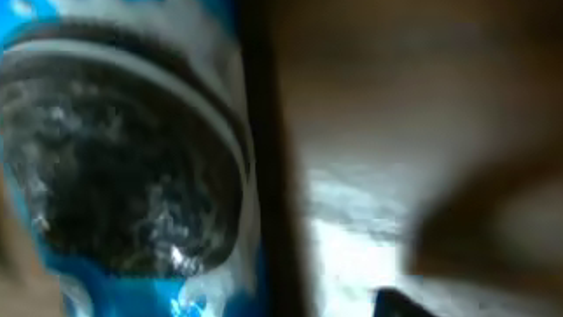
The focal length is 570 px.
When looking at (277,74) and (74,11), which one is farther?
(277,74)

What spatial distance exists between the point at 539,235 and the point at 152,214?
59mm

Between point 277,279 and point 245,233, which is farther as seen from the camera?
point 277,279

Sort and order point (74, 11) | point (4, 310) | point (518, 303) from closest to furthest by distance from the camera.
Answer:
point (74, 11)
point (518, 303)
point (4, 310)

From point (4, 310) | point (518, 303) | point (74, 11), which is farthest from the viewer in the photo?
point (4, 310)

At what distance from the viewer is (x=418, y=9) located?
0.090m

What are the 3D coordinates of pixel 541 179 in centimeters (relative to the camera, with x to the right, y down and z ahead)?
(3.8, 0.3, 9.3)

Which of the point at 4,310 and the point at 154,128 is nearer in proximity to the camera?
the point at 154,128

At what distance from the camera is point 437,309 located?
10.7cm

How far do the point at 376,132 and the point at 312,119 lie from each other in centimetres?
1.1

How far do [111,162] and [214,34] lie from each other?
0.025 m

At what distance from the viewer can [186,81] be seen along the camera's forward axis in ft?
0.274

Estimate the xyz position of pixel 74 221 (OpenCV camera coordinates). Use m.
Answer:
(-0.033, 0.010, 0.087)

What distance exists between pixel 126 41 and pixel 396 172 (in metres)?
0.050

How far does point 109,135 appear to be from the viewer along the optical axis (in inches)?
3.28

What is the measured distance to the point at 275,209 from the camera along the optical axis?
112mm

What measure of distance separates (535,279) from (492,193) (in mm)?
15

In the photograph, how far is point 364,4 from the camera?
9.3cm

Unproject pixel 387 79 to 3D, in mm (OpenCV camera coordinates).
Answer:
(16, -13, 96)

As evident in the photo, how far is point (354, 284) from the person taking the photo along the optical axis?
11.2 cm

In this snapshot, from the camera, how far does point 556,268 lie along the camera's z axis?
0.320 feet

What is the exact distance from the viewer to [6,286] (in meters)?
0.155

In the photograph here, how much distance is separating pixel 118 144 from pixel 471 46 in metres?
0.054
